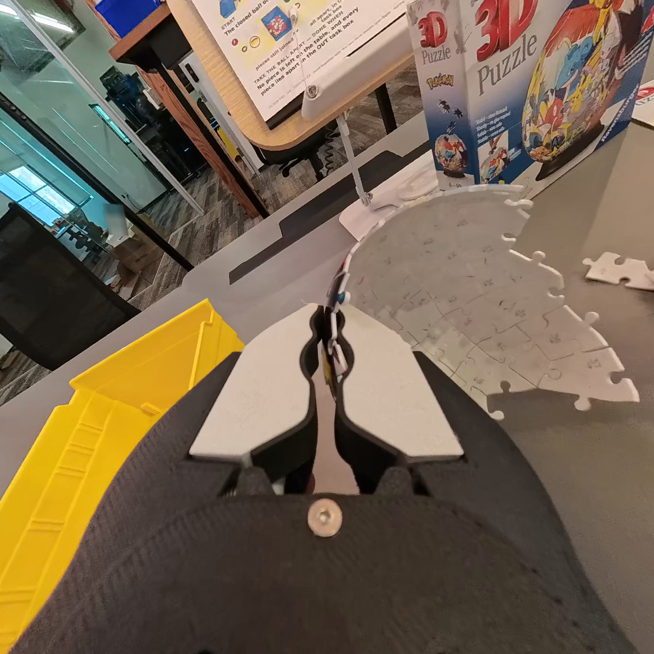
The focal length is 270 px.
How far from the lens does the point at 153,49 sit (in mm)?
1162

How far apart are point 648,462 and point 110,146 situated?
648.5cm

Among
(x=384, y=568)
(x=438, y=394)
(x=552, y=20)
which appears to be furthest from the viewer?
(x=552, y=20)

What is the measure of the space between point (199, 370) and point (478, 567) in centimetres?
21.8

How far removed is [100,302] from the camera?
0.895 m

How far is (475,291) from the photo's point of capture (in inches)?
6.72

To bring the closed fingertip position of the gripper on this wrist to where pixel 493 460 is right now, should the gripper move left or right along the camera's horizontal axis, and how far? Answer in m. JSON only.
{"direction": "right", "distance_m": 0.037}

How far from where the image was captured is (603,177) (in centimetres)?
26.3

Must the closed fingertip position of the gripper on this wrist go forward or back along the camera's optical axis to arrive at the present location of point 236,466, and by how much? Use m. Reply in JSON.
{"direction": "back", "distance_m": 0.081}

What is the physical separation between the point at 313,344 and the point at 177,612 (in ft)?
0.235

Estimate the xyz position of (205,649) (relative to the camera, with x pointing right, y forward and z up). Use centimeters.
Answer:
(-1.6, 3.6, -4.3)

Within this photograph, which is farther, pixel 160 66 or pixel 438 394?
pixel 160 66

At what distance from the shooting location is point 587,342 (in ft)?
0.436

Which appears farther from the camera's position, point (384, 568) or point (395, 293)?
point (395, 293)

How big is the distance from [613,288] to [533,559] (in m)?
0.245

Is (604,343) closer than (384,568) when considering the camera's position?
No

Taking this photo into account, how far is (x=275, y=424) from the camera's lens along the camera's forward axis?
0.228 ft

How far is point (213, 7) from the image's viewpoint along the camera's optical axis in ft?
0.907

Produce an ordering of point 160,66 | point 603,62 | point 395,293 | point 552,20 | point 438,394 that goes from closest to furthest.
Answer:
1. point 438,394
2. point 395,293
3. point 552,20
4. point 603,62
5. point 160,66

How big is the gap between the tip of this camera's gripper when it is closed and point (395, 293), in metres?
0.055

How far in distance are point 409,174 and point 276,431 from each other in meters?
0.472

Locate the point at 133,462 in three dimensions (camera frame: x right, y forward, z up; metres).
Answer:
(-0.043, 0.062, -0.030)

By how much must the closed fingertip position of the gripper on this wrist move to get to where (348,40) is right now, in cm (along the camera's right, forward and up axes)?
(2.0, 11.7, 26.1)

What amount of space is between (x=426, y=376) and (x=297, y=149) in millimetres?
1807

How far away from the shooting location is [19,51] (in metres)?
3.356

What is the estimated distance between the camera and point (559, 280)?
0.138 meters

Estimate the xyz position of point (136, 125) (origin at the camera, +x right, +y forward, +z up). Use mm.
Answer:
(-3263, 4689, 3438)
